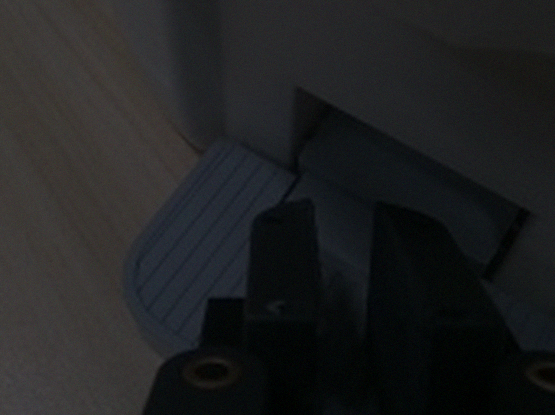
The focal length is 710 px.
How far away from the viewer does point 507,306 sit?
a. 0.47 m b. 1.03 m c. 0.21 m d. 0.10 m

d

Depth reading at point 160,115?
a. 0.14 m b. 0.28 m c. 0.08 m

a

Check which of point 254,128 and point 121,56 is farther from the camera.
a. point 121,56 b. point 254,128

a

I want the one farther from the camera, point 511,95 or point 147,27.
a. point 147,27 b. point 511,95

a

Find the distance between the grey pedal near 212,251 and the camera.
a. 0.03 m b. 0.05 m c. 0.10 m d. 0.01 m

c

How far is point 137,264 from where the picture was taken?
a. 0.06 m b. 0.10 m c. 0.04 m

b

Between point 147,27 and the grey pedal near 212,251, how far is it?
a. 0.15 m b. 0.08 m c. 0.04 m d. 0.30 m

c

